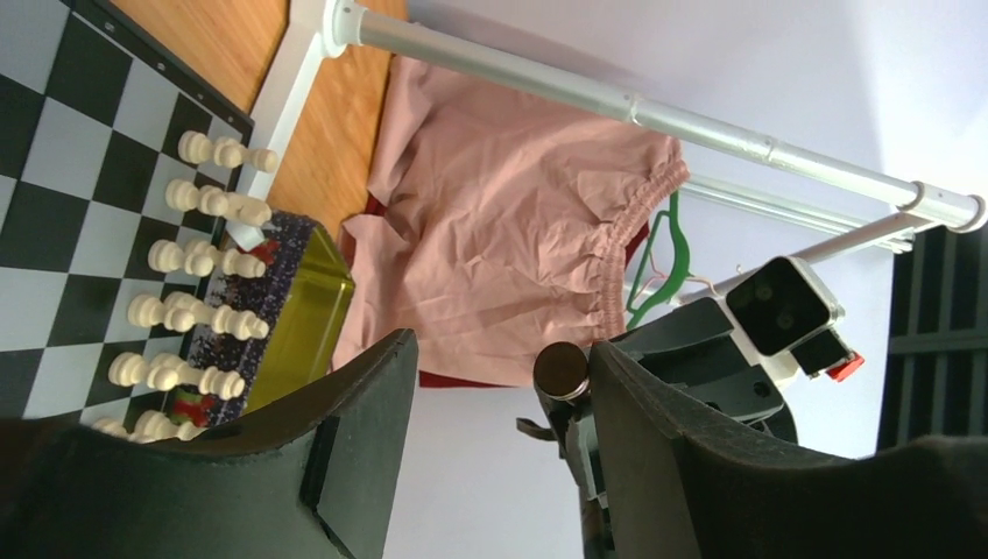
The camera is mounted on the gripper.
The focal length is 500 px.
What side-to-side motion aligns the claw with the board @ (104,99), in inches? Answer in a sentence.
To line the gripper up with the board @ (104,99), it needs to move 6.4 in to the left.
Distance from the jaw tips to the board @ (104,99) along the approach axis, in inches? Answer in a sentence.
The approach-axis offset between the TCP and the board @ (104,99) is 4.0 in.
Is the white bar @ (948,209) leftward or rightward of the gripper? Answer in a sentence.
Relative to the end effector, the white bar @ (948,209) falls on the right.
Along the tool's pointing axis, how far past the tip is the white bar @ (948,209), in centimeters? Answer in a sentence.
Along the gripper's pointing direction, the white bar @ (948,209) lies ahead of the fingertips by 22.7 cm.
